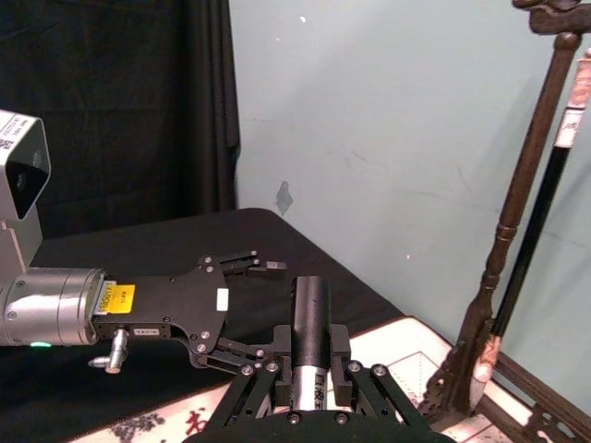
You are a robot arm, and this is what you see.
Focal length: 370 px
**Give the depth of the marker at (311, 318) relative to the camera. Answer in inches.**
6.1

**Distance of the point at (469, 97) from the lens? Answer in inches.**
14.5

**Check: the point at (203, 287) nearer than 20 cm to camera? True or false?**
false

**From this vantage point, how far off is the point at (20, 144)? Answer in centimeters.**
16.8

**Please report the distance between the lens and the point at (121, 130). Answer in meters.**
0.794

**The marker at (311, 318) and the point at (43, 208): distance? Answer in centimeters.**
80.8

